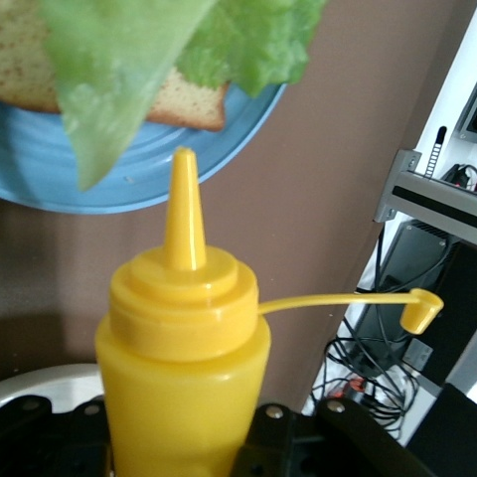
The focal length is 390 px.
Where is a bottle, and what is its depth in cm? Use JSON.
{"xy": [184, 337], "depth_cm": 8.3}
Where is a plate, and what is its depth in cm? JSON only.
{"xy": [11, 153], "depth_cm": 14.7}
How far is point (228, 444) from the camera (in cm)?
9.7
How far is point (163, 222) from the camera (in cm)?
23.2
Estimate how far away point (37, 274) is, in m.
0.191
